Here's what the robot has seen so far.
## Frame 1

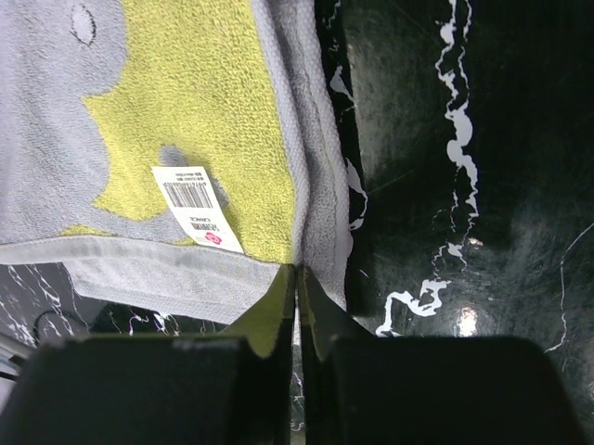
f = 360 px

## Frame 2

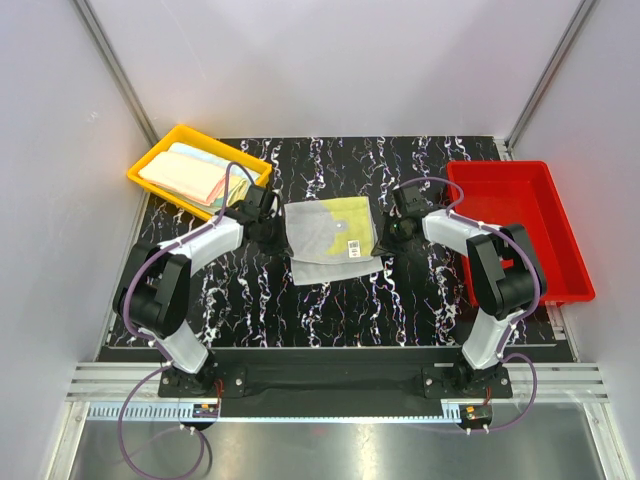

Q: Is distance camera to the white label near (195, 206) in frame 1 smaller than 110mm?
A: no
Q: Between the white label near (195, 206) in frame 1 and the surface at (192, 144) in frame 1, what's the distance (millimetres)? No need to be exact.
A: 30
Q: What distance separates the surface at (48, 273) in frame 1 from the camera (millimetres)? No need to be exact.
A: 315
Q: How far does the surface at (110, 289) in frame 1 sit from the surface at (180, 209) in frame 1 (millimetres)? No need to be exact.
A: 124
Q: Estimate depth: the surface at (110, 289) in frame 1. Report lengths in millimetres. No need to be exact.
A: 253
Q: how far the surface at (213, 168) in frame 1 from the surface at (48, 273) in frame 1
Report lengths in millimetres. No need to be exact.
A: 256
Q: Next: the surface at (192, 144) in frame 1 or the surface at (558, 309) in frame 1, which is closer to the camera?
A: surface at (558, 309) in frame 1
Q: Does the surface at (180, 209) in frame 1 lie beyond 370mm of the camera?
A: no
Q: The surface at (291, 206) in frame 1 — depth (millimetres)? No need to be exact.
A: 145
